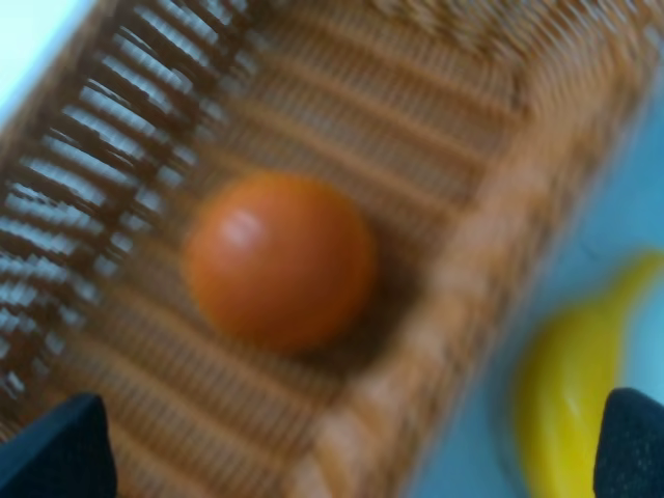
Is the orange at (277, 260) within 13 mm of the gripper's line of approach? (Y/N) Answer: N
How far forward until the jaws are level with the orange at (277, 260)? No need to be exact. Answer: around 0.10 m
